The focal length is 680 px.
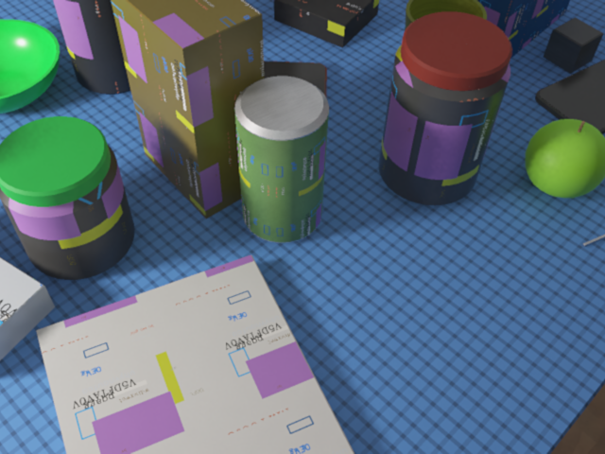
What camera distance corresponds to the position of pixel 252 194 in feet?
1.68

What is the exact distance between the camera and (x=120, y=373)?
46.0cm

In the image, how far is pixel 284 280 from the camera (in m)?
0.53

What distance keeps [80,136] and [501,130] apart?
1.249 feet

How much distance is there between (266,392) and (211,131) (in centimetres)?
19.2

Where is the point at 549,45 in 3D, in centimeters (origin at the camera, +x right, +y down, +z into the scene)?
(25.2, -18.5, 69.6)

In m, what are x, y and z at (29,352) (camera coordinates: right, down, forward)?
(-0.196, 0.090, 0.482)

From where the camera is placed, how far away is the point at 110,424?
1.433 feet

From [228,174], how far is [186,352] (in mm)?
150

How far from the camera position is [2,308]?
0.47 m

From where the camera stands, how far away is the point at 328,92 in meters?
0.67

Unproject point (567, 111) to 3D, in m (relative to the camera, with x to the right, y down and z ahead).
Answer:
(0.251, -0.110, 0.645)

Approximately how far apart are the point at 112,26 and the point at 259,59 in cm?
18.9

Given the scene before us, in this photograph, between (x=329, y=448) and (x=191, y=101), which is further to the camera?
(x=191, y=101)

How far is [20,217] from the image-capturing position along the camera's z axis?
0.46 m

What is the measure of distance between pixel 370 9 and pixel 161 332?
0.43 metres

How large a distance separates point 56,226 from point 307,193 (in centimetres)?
18.1

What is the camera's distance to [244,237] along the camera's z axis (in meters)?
0.55

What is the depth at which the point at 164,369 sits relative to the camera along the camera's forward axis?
0.46m
